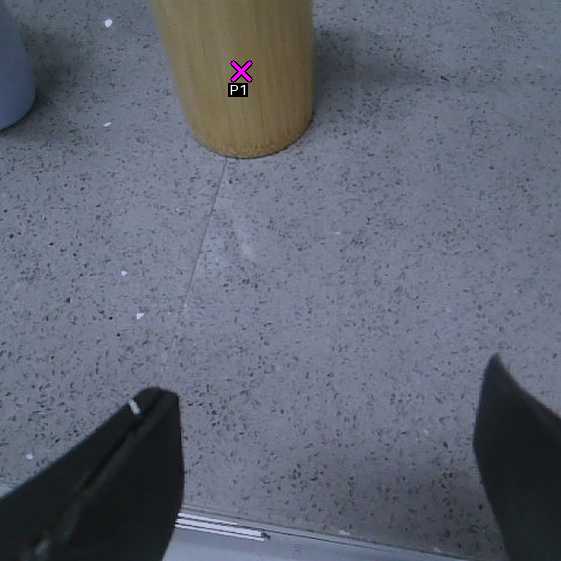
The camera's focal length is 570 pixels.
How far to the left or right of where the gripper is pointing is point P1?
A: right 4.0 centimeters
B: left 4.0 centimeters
B

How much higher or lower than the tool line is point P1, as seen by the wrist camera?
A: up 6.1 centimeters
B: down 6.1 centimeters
A

